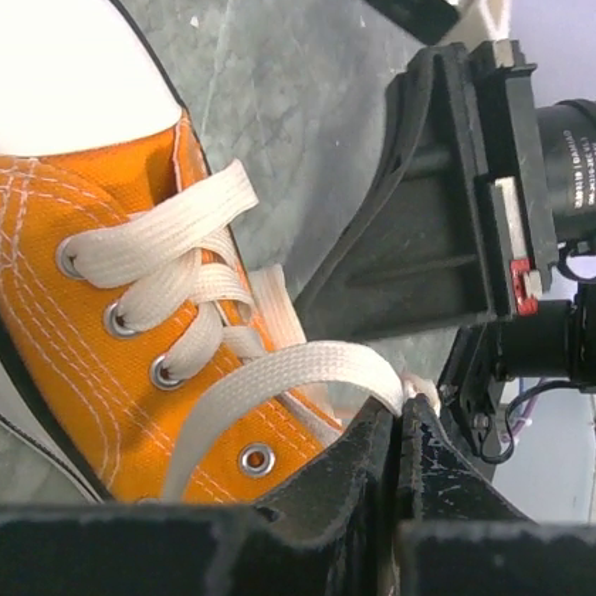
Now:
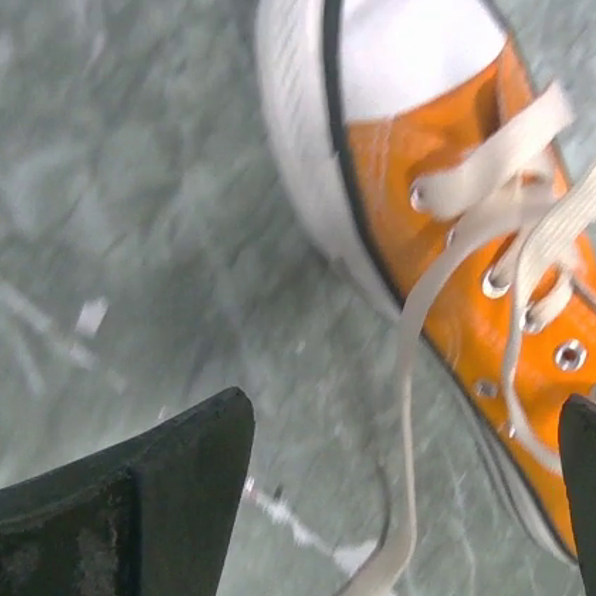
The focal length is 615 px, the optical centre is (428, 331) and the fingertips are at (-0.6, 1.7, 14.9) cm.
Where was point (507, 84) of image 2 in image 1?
[183, 156]
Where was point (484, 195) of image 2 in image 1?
[156, 265]
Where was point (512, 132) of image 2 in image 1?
[188, 204]
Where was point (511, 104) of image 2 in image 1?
[187, 176]
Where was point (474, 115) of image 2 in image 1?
[145, 180]
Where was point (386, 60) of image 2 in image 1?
[27, 94]
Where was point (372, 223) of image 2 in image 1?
out of view
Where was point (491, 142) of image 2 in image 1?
[163, 210]
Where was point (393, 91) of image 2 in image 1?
[36, 133]
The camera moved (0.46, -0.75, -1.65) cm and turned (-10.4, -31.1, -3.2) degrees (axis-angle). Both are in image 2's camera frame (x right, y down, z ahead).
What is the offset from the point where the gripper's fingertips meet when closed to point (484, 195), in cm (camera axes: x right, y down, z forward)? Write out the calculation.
Same point in image 1: (156, 265)
Lens distortion: small
Corrected for the turn = (156, 265) rotated by (10.4, 31.1, 3.2) degrees = (511, 150)
Shift in y = 150 − 195 = -45 px
Pixels from centre = 150 − 331 = -181 px
Depth = (focal length × move down − pixels from centre × move ahead) ÷ shift = (615 × (-0.75) − (-181) × (-1.65)) ÷ (-45) = (-461.25 − 298.65) ÷ (-45) = -759.9 ÷ (-45) = 16.9 cm
Right of the camera = (x − centre x) × depth ÷ focal length = (484 − 428) × 16.9 ÷ 615 = 1.5 cm
Down from the camera = (y − centre y) × depth ÷ focal length = (195 − 331) × 16.9 ÷ 615 = -3.7 cm
From the fingertips = (right, down, depth) − fingertips = (1.5, -3.7, 16.9) − (-0.6, 1.7, 14.9) = (2.1, -5.4, 2.0) cm
Between the fingers? no
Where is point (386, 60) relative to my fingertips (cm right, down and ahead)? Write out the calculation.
Same point in image 1: (27, 94)
Lens distortion: small
Corrected for the turn = (27, 94) rotated by (10.4, 31.1, 3.2) degrees = (407, -5)
Shift in y = -5 − 60 = -65 px
Pixels from centre = -5 − 331 = -336 px
Depth = (focal length × move down − pixels from centre × move ahead) ÷ shift = (615 × (-0.75) − (-336) × (-1.65)) ÷ (-65) = (-461.25 − 554.4) ÷ (-65) = -1015.65 ÷ (-65) = 15.6 cm
Right of the camera = (x − centre x) × depth ÷ focal length = (386 − 428) × 15.6 ÷ 615 = -1.1 cm
Down from the camera = (y − centre y) × depth ÷ focal length = (60 − 331) × 15.6 ÷ 615 = -6.9 cm
From the fingertips = (right, down, depth) − fingertips = (-1.1, -6.9, 15.6) − (-0.6, 1.7, 14.9) = (-0.5, -8.6, 0.7) cm
Between the fingers? no
